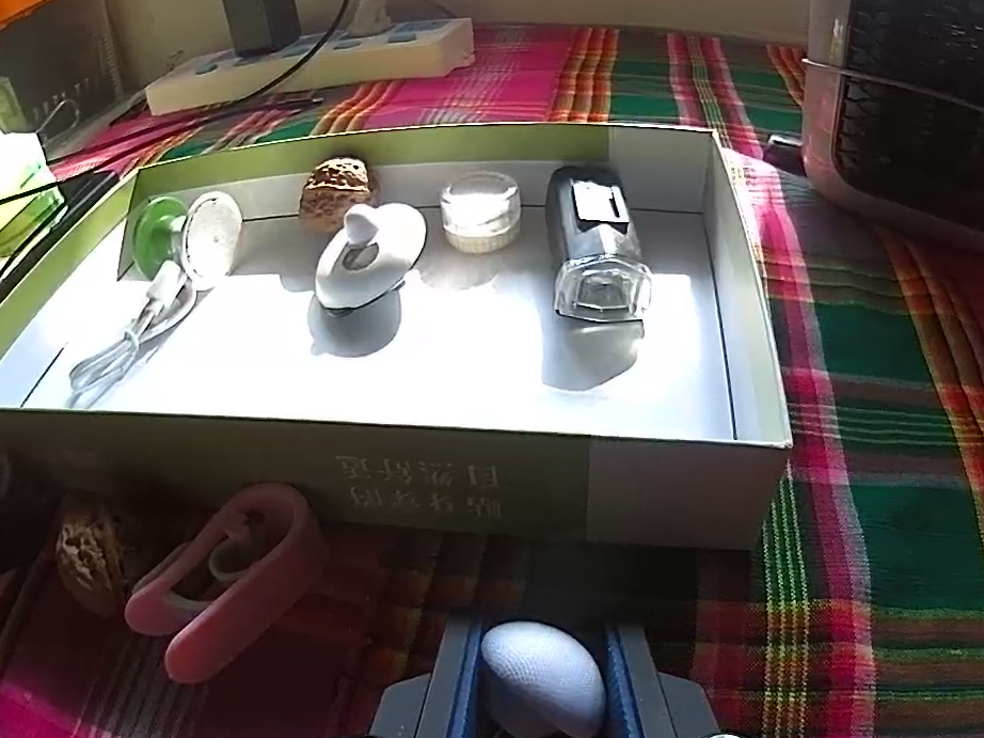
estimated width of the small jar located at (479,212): 2.6 cm
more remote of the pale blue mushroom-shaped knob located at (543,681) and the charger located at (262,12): the charger
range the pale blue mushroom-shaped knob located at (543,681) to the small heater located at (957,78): 23.1 cm
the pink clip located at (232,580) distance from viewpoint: 12.5 cm
